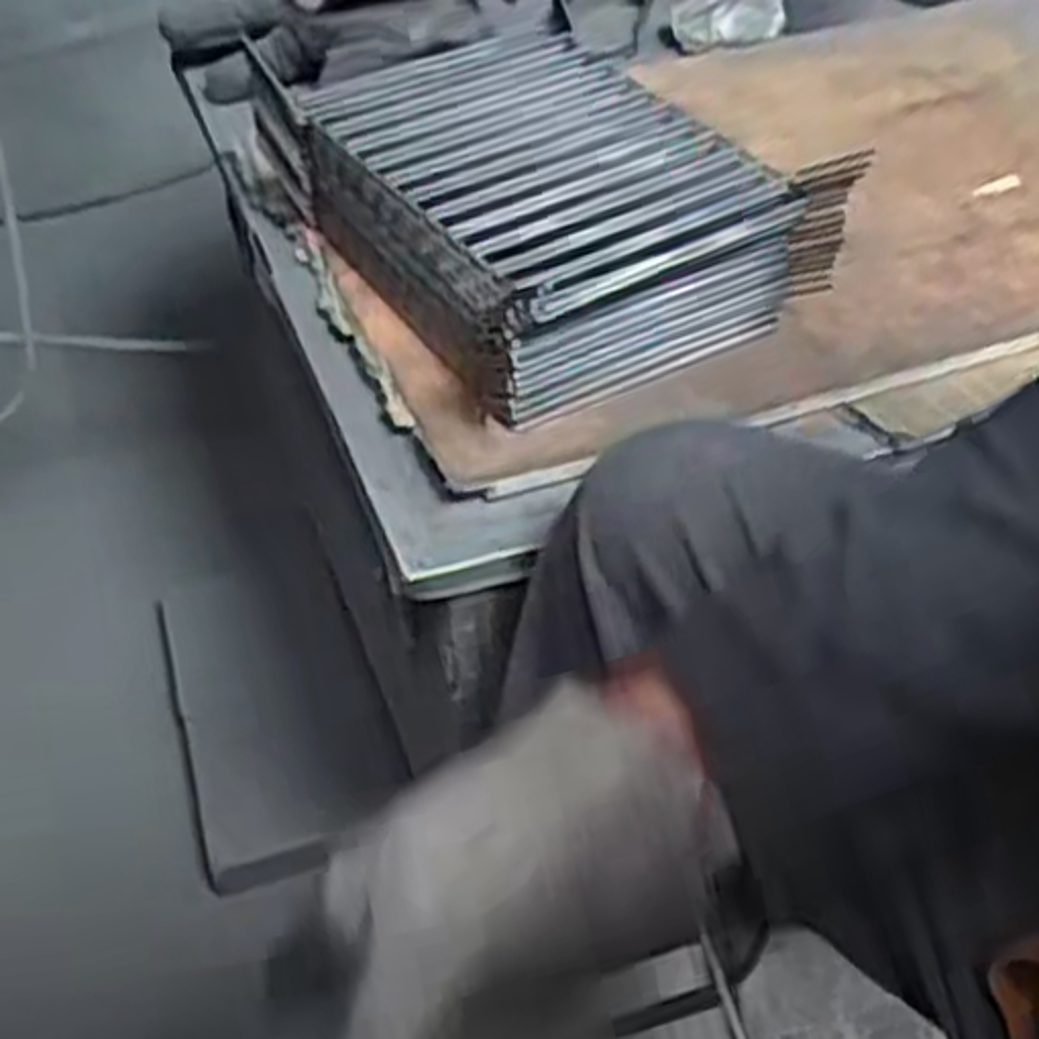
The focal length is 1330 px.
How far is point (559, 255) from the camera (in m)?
0.726
